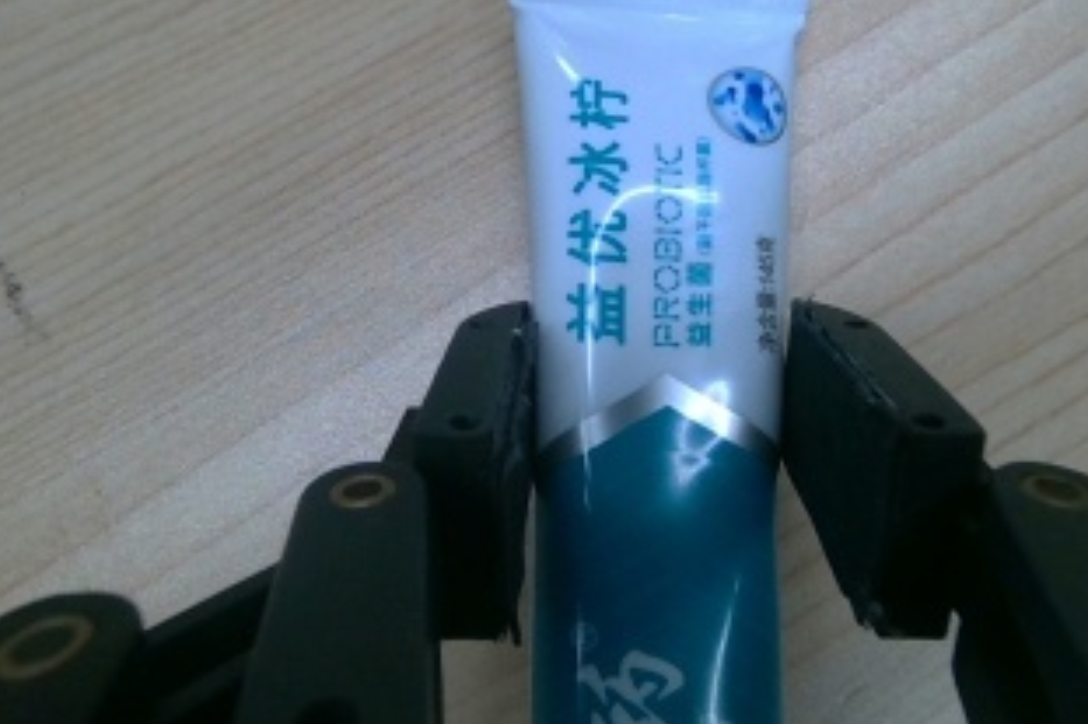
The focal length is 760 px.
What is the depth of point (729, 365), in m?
0.087
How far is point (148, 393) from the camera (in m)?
0.122
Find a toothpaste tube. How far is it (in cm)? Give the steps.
Position in the image: (655, 54)
Edge pixels: (540, 351), (781, 351)
Size in the image = 781 - 540 = 241 px
Actual size ~ 2.9 cm
Distance = focal length * actual size / size in the image = 760 * 2.9 / 241 = 9.1 cm
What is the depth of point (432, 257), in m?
0.122
